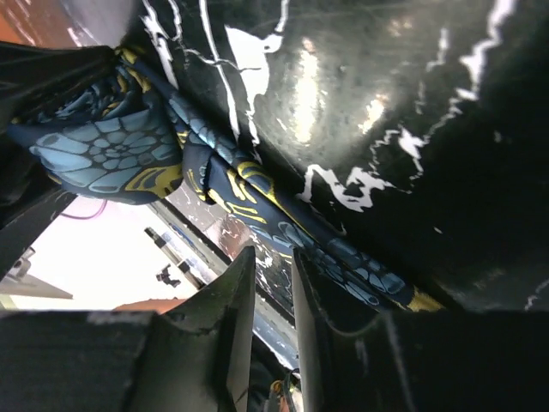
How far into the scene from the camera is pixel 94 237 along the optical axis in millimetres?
2284

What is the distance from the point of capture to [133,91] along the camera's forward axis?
13.1 cm

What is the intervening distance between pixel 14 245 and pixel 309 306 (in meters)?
0.142

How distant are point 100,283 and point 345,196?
269.2 centimetres

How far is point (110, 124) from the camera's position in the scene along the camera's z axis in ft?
0.396

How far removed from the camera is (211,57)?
0.097 m

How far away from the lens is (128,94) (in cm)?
13.0

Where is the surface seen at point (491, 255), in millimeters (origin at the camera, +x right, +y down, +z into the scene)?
(45, 10, 71)

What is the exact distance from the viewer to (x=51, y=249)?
211.9 cm

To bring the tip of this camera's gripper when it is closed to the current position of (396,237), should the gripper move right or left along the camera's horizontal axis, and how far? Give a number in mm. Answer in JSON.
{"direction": "right", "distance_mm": 34}

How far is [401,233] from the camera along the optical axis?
8.9 centimetres

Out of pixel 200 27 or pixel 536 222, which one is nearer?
pixel 536 222

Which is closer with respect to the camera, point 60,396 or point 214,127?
point 60,396

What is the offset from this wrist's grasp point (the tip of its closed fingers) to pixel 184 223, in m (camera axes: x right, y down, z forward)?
(-0.108, -0.003, 0.242)

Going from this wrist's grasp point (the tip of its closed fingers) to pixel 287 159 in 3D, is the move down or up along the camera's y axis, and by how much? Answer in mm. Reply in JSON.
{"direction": "up", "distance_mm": 35}

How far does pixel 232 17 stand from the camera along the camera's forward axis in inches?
3.07

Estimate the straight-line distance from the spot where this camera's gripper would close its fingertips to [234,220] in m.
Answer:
0.068

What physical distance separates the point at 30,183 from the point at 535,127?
7.17 inches

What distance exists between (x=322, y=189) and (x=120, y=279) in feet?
8.886

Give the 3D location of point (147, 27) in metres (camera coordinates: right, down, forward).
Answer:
(-0.044, -0.062, 0.113)

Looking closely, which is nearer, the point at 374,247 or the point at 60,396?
the point at 60,396

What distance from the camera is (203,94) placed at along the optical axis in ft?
0.387

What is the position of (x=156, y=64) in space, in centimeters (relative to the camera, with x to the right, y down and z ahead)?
(-4.7, -5.6, 12.9)

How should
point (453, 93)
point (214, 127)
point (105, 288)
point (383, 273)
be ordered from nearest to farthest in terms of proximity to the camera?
point (453, 93) → point (383, 273) → point (214, 127) → point (105, 288)

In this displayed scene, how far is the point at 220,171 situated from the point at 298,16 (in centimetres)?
7.4

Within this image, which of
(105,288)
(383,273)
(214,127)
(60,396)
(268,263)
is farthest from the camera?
(105,288)

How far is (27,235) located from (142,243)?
253.5 centimetres
